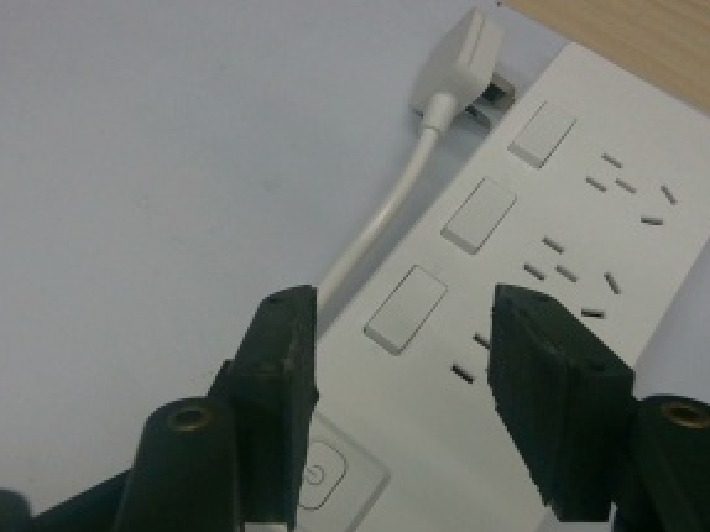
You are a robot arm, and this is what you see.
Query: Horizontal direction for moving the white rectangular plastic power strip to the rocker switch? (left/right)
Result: left
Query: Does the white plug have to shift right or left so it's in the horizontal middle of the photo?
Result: left
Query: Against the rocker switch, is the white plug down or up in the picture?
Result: up
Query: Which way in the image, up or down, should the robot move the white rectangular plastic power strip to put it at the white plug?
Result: up
